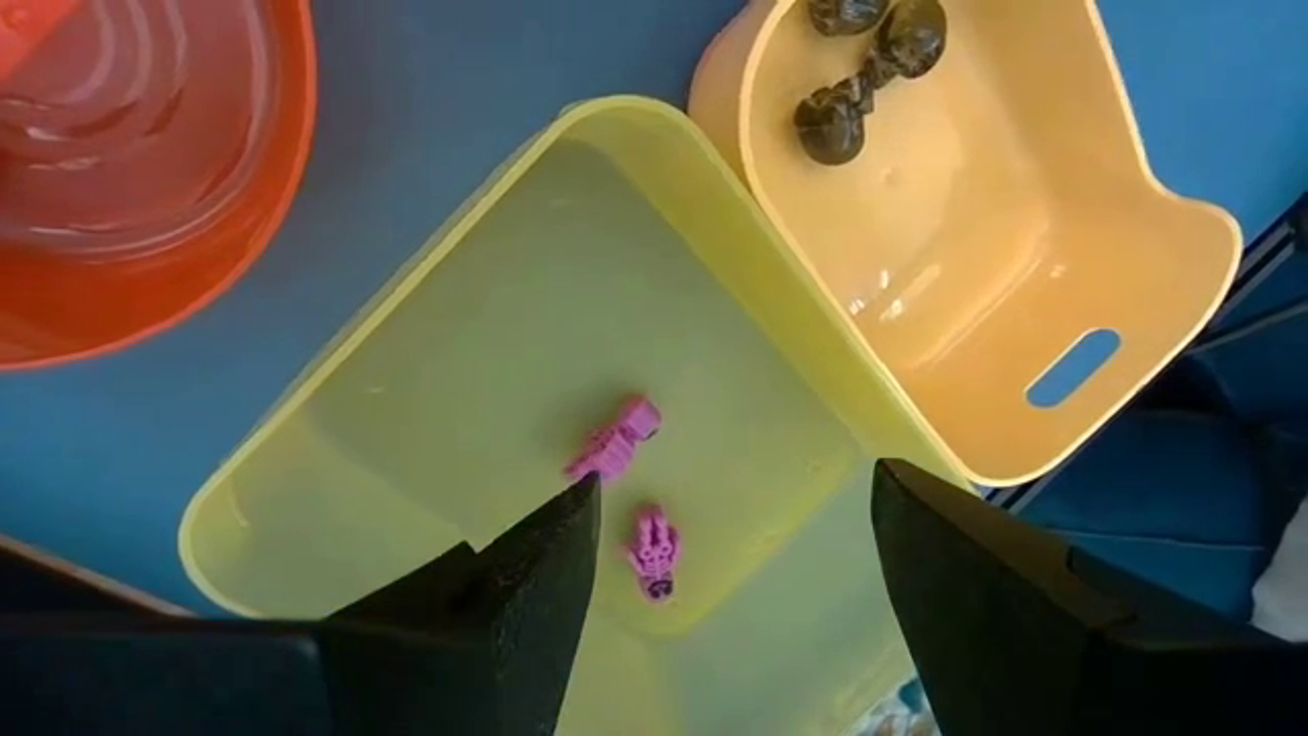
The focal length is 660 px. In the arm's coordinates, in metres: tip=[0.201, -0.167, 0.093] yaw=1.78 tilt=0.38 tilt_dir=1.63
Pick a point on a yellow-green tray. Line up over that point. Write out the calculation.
Yellow-green tray: pixel (409, 350)
Spot straight below the gripper: (571, 317)
Gap right in the picture ≈ -0.045 m
Gap up in the picture ≈ -0.005 m
Picture right, in the arm's axes = (cos(yaw), sin(yaw)) = (cos(1.78), sin(1.78)) = (-0.208, 0.978)
Picture up, in the arm's axes = (-sin(yaw), cos(yaw)) = (-0.978, -0.208)
Move = gap right × picture right + gap up × picture up = -0.045 × (-0.208, 0.978) + (-0.005) × (-0.978, -0.208) = (0.014, -0.043) m
New position = tip + move = (0.201, -0.167) + (0.014, -0.043) = (0.215, -0.210) m
Distance to move = √(0.014² + (-0.043)²) = 0.045 m
Lined up before the move (within 0.02 m)? 0.045 ≥ 0.02, so no
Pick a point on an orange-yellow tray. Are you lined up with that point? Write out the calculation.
Orange-yellow tray: pixel (1024, 225)
Spot straight below the gripper: (571, 317)
Gap right in the picture ≈ 0.158 m
Gap up in the picture ≈ 0.018 m
Picture right, in the arm's axes = (cos(yaw), sin(yaw)) = (cos(1.78), sin(1.78)) = (-0.208, 0.978)
Picture up, in the arm's axes = (-sin(yaw), cos(yaw)) = (-0.978, -0.208)
Move = gap right × picture right + gap up × picture up = 0.158 × (-0.208, 0.978) + 0.018 × (-0.978, -0.208) = (-0.050, 0.151) m
New position = tip + move = (0.201, -0.167) + (-0.050, 0.151) = (0.151, -0.016) m
Distance to move = √((-0.050)² + 0.151²) = 0.159 m
Lined up (within 0.02 m)? 0.159 ≥ 0.02, so no
